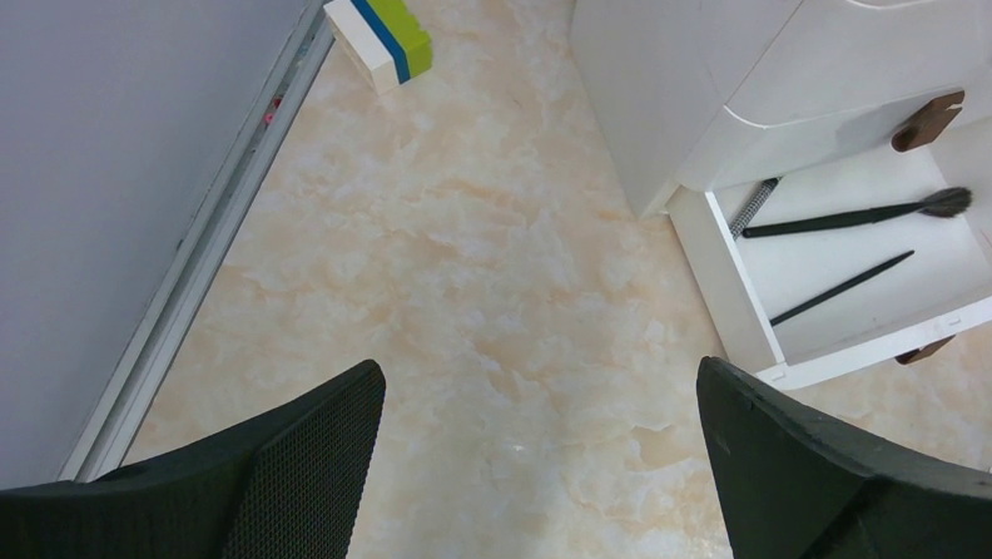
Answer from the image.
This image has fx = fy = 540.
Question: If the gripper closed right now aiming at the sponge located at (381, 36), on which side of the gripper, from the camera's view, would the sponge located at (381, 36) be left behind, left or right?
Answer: Left.

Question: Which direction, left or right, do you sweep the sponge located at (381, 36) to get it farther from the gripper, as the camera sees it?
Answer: Left.

